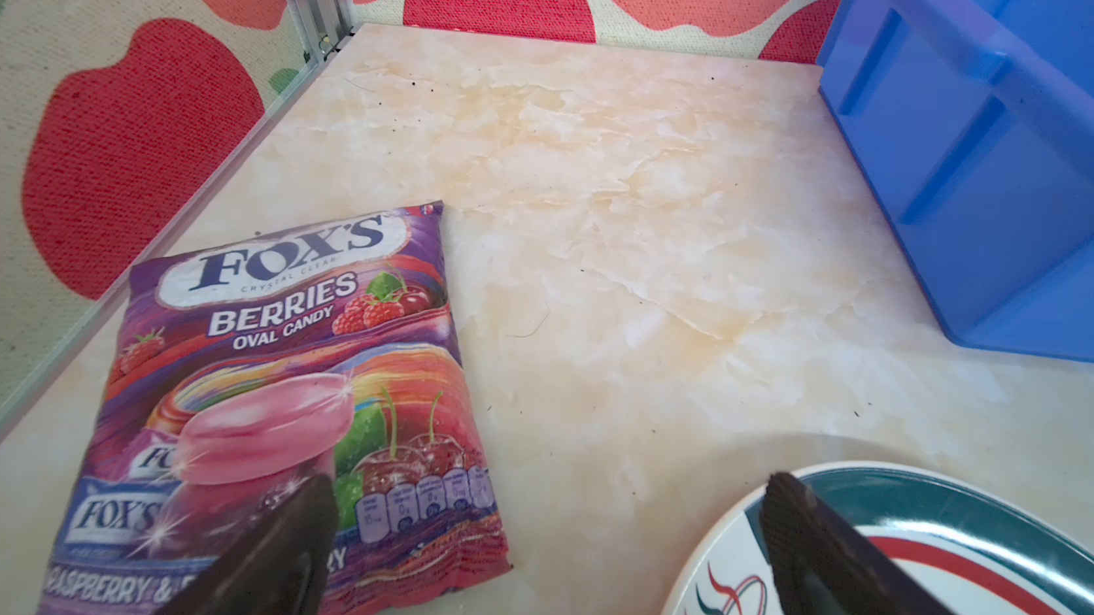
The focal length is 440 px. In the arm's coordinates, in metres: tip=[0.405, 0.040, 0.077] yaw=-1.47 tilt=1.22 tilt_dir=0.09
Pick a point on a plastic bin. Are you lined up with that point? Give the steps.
Plastic bin: pixel (1002, 59)
Spot straight below the gripper: (545, 559)
Error right in the picture ≈ 0.180 m
Error up in the picture ≈ 0.136 m
Picture right, in the arm's axes = (cos(yaw), sin(yaw)) = (cos(-1.47), sin(-1.47)) = (0.101, -0.995)
Picture up, in the arm's axes = (-sin(yaw), cos(yaw)) = (0.995, 0.101)
Move = error right × picture right + error up × picture up = 0.180 × (0.101, -0.995) + 0.136 × (0.995, 0.101) = (0.153, -0.165) m
New position = tip + move = (0.405, 0.040) + (0.153, -0.165) = (0.558, -0.125) m
Distance to move = √(0.153² + (-0.165)²) = 0.225 m
Lined up (within 0.02 m)? 0.225 ≥ 0.02, so no
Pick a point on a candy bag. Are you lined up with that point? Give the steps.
Candy bag: pixel (288, 372)
Spot straight below the gripper: (545, 559)
Error right in the picture ≈ -0.088 m
Error up in the picture ≈ 0.046 m
Picture right, in the arm's axes = (cos(yaw), sin(yaw)) = (cos(-1.47), sin(-1.47)) = (0.101, -0.995)
Picture up, in the arm's axes = (-sin(yaw), cos(yaw)) = (0.995, 0.101)
Move = error right × picture right + error up × picture up = -0.088 × (0.101, -0.995) + 0.046 × (0.995, 0.101) = (0.037, 0.092) m
New position = tip + move = (0.405, 0.040) + (0.037, 0.092) = (0.442, 0.132) m
Distance to move = √(0.037² + 0.092²) = 0.099 m
Lined up (within 0.02 m)? 0.099 ≥ 0.02, so no
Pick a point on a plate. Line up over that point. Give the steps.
Plate: pixel (998, 565)
Spot straight below the gripper: (545, 559)
Error right in the picture ≈ 0.144 m
Error up in the picture ≈ -0.005 m
Picture right, in the arm's axes = (cos(yaw), sin(yaw)) = (cos(-1.47), sin(-1.47)) = (0.101, -0.995)
Picture up, in the arm's axes = (-sin(yaw), cos(yaw)) = (0.995, 0.101)
Move = error right × picture right + error up × picture up = 0.144 × (0.101, -0.995) + (-0.005) × (0.995, 0.101) = (0.010, -0.144) m
New position = tip + move = (0.405, 0.040) + (0.010, -0.144) = (0.415, -0.104) m
Distance to move = √(0.010² + (-0.144)²) = 0.144 m
Lined up before moving (within 0.02 m)? 0.144 ≥ 0.02, so no
